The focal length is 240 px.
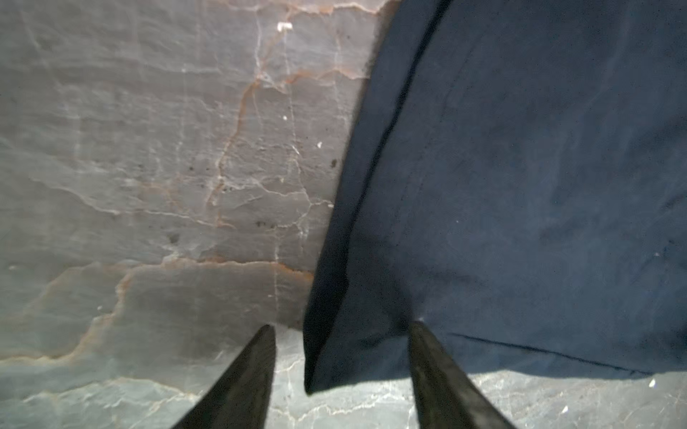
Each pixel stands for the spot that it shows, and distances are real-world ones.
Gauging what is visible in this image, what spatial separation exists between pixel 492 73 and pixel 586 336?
153mm

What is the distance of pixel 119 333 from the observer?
8.6 centimetres

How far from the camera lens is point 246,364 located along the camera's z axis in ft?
0.235

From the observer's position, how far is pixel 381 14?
0.282 feet

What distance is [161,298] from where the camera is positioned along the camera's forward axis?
87 millimetres

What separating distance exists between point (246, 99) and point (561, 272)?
16.1 centimetres

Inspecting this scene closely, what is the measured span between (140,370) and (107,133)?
8.0 cm

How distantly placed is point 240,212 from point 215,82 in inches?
1.62

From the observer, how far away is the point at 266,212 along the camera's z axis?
9.0cm

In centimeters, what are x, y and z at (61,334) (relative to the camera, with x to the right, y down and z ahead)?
(-9.5, 4.0, 8.1)

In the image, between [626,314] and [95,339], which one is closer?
[95,339]

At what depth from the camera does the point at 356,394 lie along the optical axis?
0.117 metres

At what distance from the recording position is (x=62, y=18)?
0.066 m

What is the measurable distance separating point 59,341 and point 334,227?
0.329 feet

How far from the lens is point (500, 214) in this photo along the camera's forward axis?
103mm

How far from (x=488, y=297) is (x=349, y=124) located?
3.77 inches

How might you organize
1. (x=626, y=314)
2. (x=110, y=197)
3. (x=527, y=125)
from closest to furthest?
(x=110, y=197) → (x=527, y=125) → (x=626, y=314)

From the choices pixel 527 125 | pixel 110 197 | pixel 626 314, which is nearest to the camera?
pixel 110 197

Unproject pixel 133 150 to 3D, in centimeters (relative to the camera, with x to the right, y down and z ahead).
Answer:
(-6.7, -1.7, 7.6)

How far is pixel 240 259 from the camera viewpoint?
0.299 feet

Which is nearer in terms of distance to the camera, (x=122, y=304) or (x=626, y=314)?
(x=122, y=304)

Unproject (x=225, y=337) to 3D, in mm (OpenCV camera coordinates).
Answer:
(-47, 49, 96)
